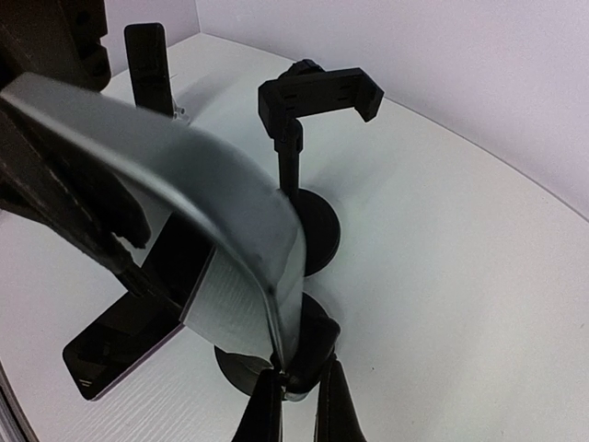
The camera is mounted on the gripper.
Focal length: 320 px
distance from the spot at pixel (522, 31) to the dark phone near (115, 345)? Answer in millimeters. 635
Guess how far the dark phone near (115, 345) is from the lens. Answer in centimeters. 27.3
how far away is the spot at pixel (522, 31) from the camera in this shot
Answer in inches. 11.8
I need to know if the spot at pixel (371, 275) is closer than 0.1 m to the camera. No
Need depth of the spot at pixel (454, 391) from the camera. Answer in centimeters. 24.9
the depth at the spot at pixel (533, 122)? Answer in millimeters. 376
